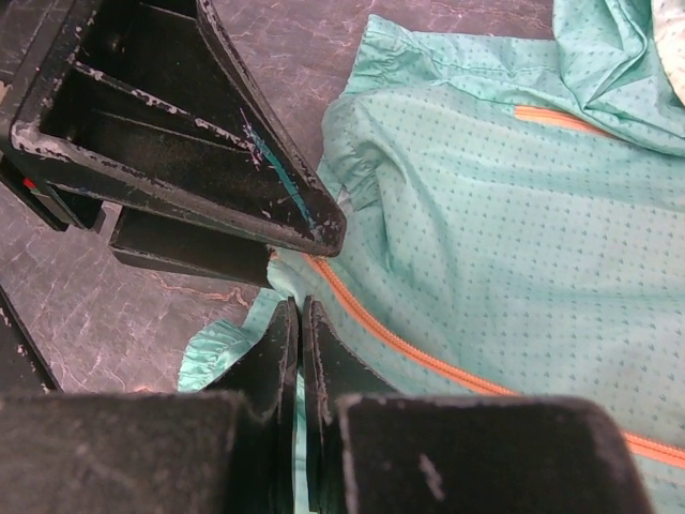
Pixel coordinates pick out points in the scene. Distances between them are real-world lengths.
* **d(point 515,330, point 78,185):** 19.0cm
* **more distant of point 57,179 / point 515,330:** point 515,330
* **measured depth of point 259,134:** 12.8cm
* **point 593,87–point 506,99 distance:** 4.3cm
* **distance from camera to point 593,87:** 25.9cm
* **less depth (point 287,239 vs point 506,99):** point 287,239
* **point 78,185 distance from viewpoint:** 11.2cm
* **point 259,134 distance from point 57,179:** 5.3cm
